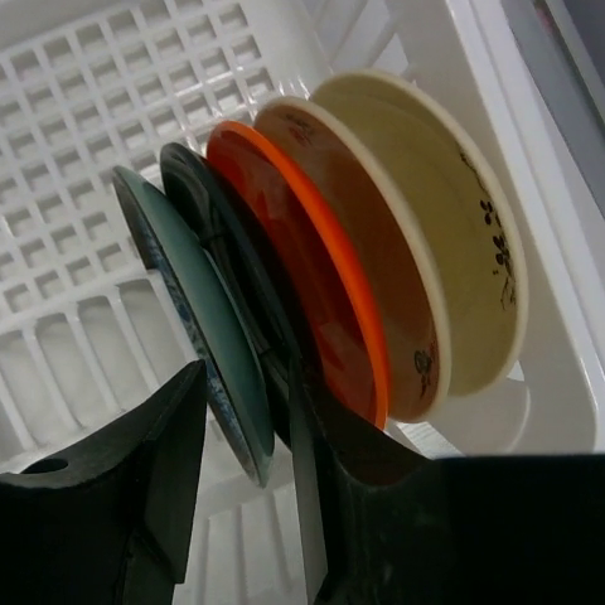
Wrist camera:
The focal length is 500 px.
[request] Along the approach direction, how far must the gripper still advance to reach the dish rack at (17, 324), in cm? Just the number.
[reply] 9.8
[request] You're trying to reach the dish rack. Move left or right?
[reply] left
